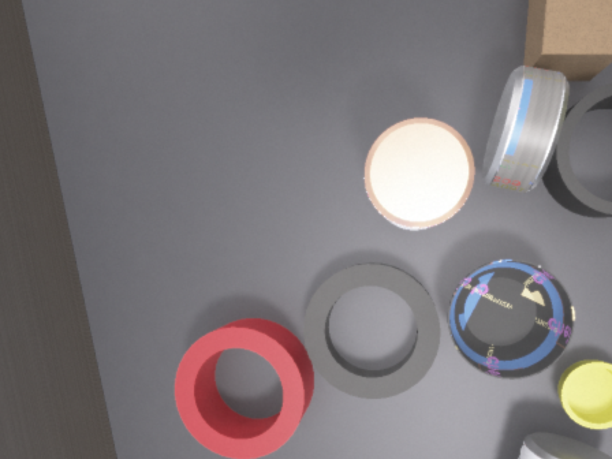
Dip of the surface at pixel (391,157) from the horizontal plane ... 0°
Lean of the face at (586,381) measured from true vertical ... 90°
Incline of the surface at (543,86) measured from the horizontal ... 31°
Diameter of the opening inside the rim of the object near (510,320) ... 3 inches
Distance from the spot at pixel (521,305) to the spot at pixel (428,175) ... 7 inches
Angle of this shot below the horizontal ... 79°
